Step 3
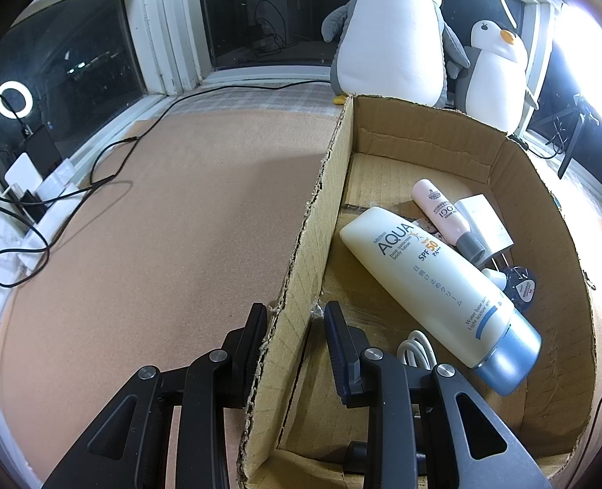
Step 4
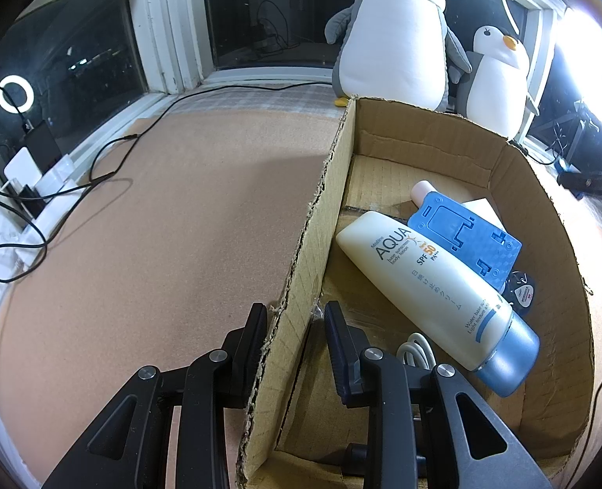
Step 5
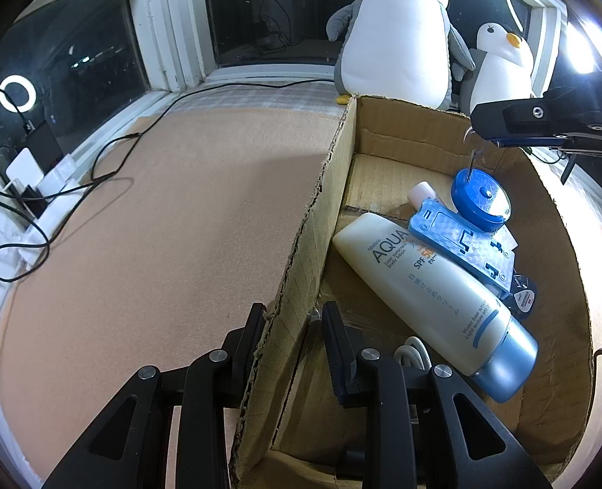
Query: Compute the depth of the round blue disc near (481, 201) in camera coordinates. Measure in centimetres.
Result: 12.6 cm.
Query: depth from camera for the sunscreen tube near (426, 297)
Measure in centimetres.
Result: 10.9 cm.
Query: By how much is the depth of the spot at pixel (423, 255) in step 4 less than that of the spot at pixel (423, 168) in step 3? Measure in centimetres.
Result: 8.2 cm.
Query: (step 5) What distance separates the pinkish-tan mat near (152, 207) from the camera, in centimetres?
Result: 19.0 cm.
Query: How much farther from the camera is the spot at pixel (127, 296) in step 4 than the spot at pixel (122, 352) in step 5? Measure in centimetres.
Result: 2.2 cm.
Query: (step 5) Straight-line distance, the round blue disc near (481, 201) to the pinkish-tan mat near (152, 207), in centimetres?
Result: 26.5 cm.
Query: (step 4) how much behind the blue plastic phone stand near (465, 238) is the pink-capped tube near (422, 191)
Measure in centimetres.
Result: 3.2 cm.
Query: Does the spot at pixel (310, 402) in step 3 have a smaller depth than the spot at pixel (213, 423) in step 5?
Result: No.
